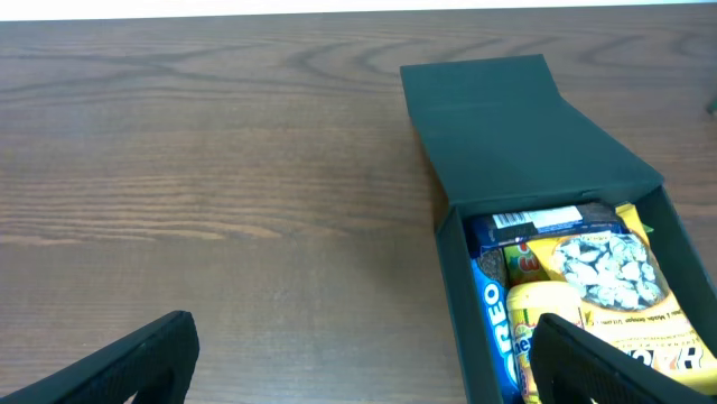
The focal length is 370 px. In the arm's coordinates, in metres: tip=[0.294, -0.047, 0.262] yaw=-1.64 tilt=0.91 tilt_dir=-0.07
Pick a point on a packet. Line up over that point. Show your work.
Packet: at (603, 262)
Where the gripper would land: (356, 365)
Error right in the picture ~ 0.217 m
Error up in the picture ~ 0.083 m
Picture right, in the arm's axes = (cos(yaw), sin(yaw)) = (cos(-1.64), sin(-1.64)) = (-0.069, -0.998)
Picture up, in the arm's axes = (-sin(yaw), cos(yaw)) = (0.998, -0.069)
Move = error right * picture right + error up * picture up = 0.217 * (-0.069, -0.998) + 0.083 * (0.998, -0.069) = (0.068, -0.222) m
Target = tip + move = (0.294, -0.047) + (0.068, -0.222) = (0.362, -0.269) m
Distance to move = sqrt(0.068**2 + (-0.222)**2) = 0.232 m
Lined up before moving (within 0.02 m)? 0.232 >= 0.02, so no
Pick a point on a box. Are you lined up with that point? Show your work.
Box: at (521, 155)
Where the gripper would land: (356, 365)
Error right in the picture ~ 0.168 m
Error up in the picture ~ 0.198 m
Picture right, in the arm's axes = (cos(yaw), sin(yaw)) = (cos(-1.64), sin(-1.64)) = (-0.069, -0.998)
Picture up, in the arm's axes = (-sin(yaw), cos(yaw)) = (0.998, -0.069)
Move = error right * picture right + error up * picture up = 0.168 * (-0.069, -0.998) + 0.198 * (0.998, -0.069) = (0.186, -0.181) m
Target = tip + move = (0.294, -0.047) + (0.186, -0.181) = (0.480, -0.228) m
Distance to move = sqrt(0.186**2 + (-0.181)**2) = 0.260 m
Lined up (within 0.02 m)? 0.260 >= 0.02, so no
